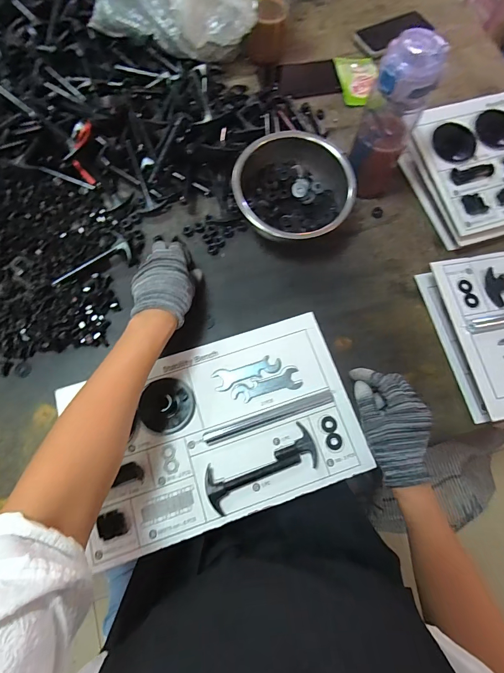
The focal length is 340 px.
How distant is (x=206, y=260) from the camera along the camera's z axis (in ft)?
1.744

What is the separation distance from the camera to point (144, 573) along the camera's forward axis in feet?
1.489

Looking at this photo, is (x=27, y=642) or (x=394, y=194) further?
(x=394, y=194)

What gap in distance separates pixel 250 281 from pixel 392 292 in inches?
8.58

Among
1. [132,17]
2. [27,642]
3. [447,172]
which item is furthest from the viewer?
[132,17]

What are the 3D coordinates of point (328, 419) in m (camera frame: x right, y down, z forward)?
(0.101, 0.111, 0.454)

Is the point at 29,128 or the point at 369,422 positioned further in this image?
the point at 29,128

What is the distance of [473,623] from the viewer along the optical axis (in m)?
0.341

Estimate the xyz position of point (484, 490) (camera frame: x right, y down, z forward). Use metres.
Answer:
(0.690, 0.458, 1.016)

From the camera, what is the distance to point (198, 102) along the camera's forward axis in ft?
1.842

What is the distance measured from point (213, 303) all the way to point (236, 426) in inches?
7.21

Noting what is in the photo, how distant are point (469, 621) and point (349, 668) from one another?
0.216 meters

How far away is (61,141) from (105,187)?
0.095 metres

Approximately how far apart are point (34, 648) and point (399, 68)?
2.052ft

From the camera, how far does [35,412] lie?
1.485 feet

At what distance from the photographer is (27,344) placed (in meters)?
0.475

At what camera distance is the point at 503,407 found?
0.434 meters

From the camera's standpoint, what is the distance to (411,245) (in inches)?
21.61

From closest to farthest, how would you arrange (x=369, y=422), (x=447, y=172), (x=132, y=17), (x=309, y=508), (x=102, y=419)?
(x=102, y=419) → (x=369, y=422) → (x=309, y=508) → (x=447, y=172) → (x=132, y=17)

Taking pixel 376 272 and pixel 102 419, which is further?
pixel 376 272

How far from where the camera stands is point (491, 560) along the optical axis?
110.5cm

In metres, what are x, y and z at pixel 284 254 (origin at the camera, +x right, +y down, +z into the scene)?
(0.053, -0.132, 0.549)

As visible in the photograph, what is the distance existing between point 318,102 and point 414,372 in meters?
0.520
